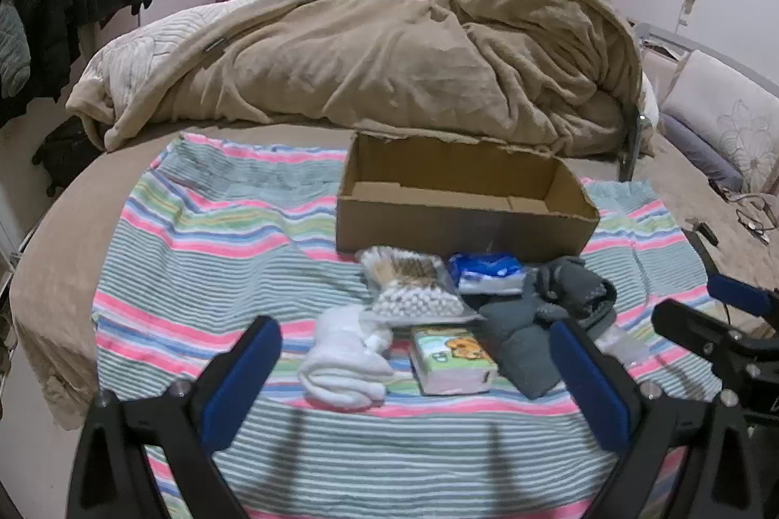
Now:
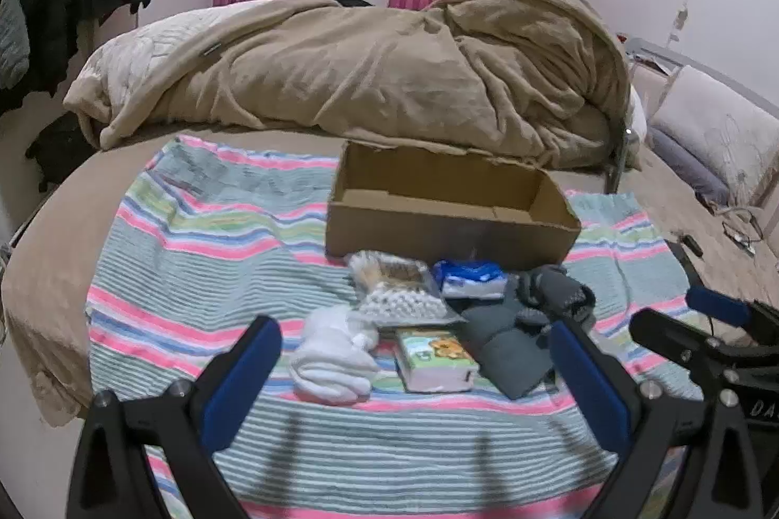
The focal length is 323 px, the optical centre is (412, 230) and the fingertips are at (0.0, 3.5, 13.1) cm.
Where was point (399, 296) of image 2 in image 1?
[414, 294]
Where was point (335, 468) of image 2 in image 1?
[348, 477]
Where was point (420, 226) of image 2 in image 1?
[434, 219]
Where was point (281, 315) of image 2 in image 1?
[291, 315]
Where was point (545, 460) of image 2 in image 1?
[566, 464]
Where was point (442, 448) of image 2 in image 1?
[459, 454]
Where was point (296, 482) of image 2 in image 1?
[306, 491]
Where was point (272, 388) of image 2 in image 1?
[282, 394]
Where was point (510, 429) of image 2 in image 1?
[530, 432]
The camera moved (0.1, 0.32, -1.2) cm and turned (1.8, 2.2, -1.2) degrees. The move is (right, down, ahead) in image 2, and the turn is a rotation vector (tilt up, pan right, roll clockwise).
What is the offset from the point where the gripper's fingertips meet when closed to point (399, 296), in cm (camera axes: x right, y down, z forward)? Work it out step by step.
In image 1: (414, 294)
Lens distortion: small
Without the rotation = (414, 294) rotated by (-1.8, -2.2, 1.2) degrees = (400, 305)
Shift in y = 305 - 296 = 9 px, too small to triangulate
Depth by eye ≈ 23.1 cm
Right of the camera = (x - centre x) · depth / focal length = (399 - 412) · 23.1 / 323 = -0.9 cm
Down from the camera = (y - centre y) · depth / focal length = (296 - 230) · 23.1 / 323 = 4.7 cm
From the fingertips = (right, down, depth) - fingertips = (-0.9, 4.7, 23.1) - (0.0, 3.5, 13.1) = (-0.9, 1.2, 10.0) cm
Between the fingers? no
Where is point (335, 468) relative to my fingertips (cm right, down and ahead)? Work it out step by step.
In image 1: (348, 477)
Lens distortion: too large to triangulate
Depth by eye ≈ 13.6 cm
Right of the camera ≈ -4.2 cm
Down from the camera ≈ 12.9 cm
From the fingertips = (right, down, depth) - fingertips = (-4.2, 12.9, 13.6) - (0.0, 3.5, 13.1) = (-4.2, 9.4, 0.5) cm
Between the fingers? no
